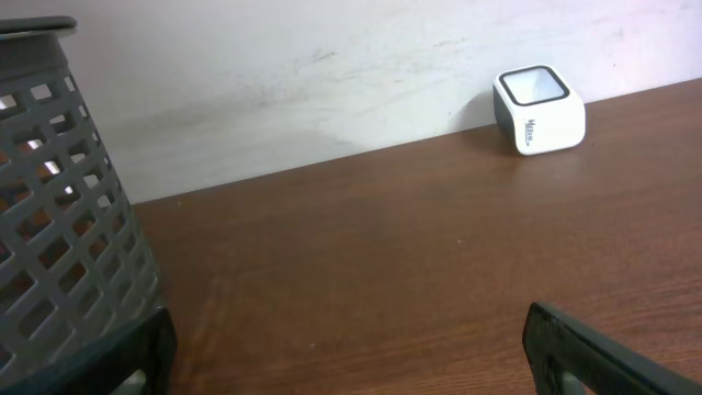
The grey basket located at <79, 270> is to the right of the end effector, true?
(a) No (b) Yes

(a) No

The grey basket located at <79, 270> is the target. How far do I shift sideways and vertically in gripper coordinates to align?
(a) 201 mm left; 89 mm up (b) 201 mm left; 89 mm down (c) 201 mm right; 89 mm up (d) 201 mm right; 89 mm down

(b) 201 mm left; 89 mm down

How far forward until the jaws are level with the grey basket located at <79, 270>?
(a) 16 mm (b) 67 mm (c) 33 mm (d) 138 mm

(d) 138 mm

